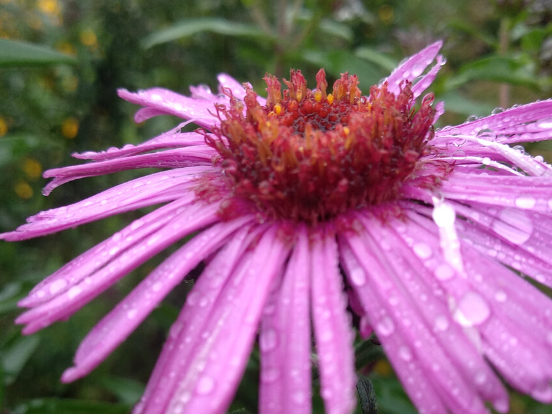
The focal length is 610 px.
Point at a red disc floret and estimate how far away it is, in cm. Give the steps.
Pixel: (316, 148)
Endpoints: (197, 188), (432, 128)
Size in pixels = √((432 − 197)² + (188 − 128)²) = 243 px
True size ≈ 1.6 cm
Depth = focal length × true size ÷ size in pixels = 610 × 1.6 ÷ 243 = 4.0 cm
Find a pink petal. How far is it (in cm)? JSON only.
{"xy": [285, 368], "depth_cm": 3.1}
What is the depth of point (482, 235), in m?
0.036
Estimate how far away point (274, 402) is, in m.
0.030
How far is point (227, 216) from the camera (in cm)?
3.7
